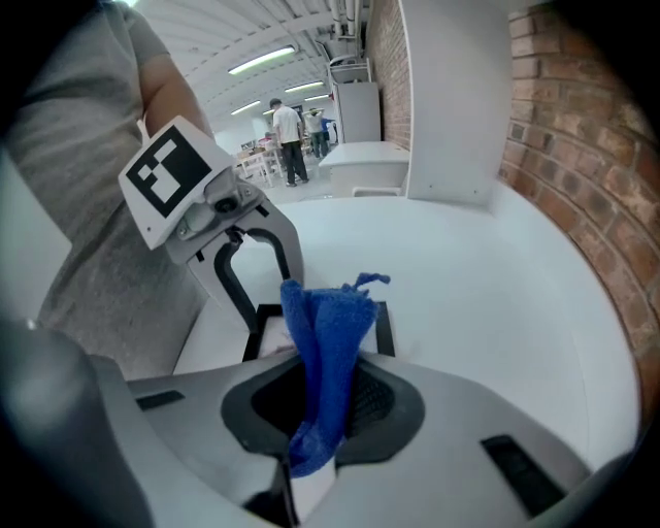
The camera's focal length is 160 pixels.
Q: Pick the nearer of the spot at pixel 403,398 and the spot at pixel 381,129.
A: The spot at pixel 403,398.
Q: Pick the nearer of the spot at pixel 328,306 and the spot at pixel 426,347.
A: The spot at pixel 328,306.
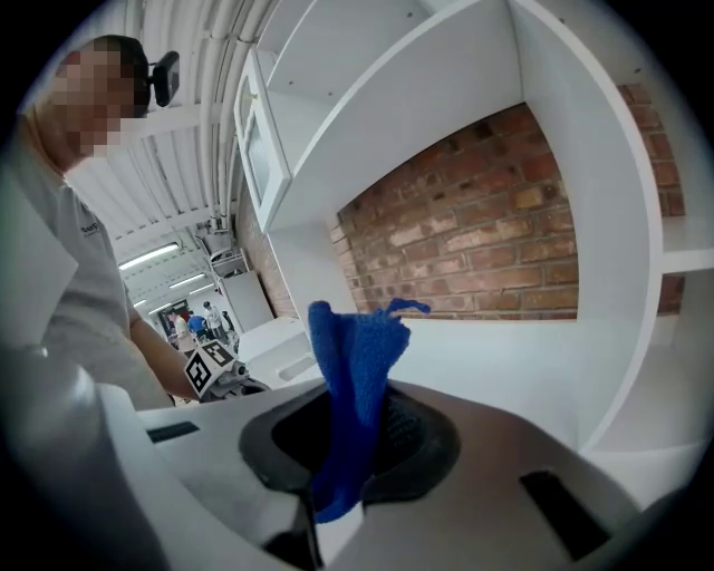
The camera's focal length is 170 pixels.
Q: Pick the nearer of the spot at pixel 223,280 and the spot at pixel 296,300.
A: The spot at pixel 296,300.
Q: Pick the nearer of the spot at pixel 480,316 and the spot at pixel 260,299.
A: The spot at pixel 480,316.
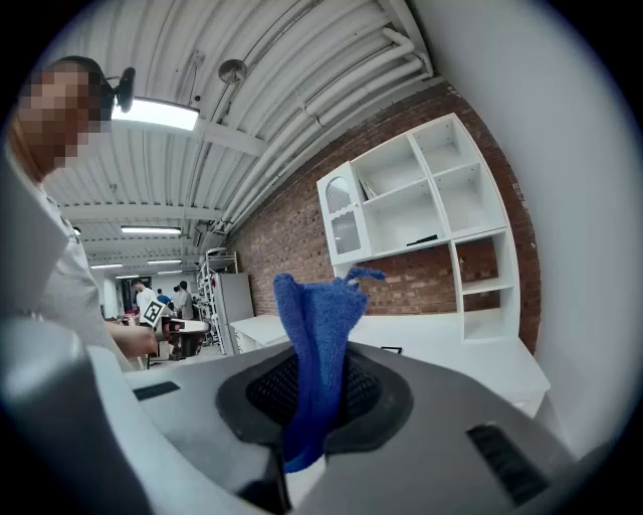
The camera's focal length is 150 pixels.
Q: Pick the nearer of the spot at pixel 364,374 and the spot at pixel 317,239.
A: The spot at pixel 364,374.
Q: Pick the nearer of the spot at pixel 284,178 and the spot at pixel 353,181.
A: The spot at pixel 353,181.
